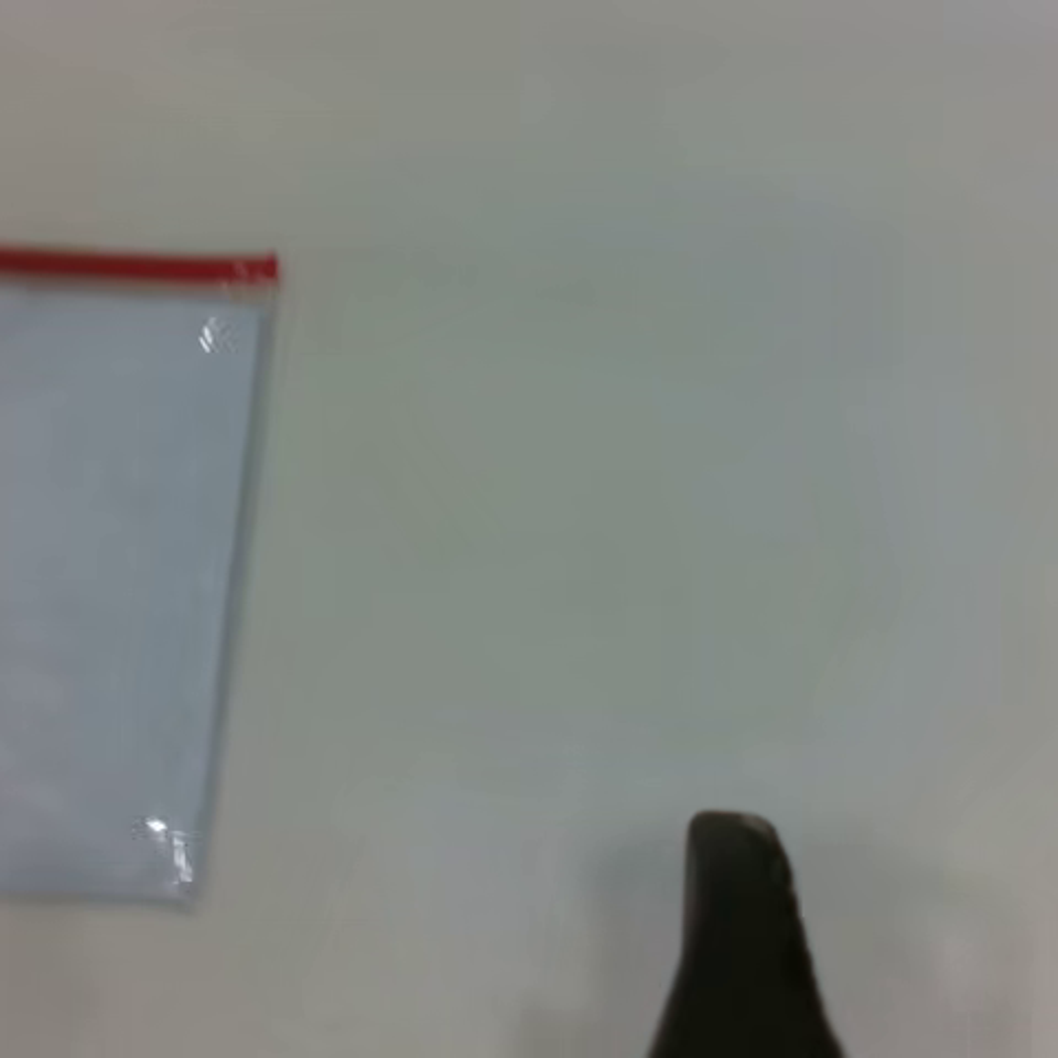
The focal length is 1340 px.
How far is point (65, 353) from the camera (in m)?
0.49
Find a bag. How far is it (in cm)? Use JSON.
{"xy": [25, 574], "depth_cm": 47.0}
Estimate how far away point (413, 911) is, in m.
0.44
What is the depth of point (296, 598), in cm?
47.0
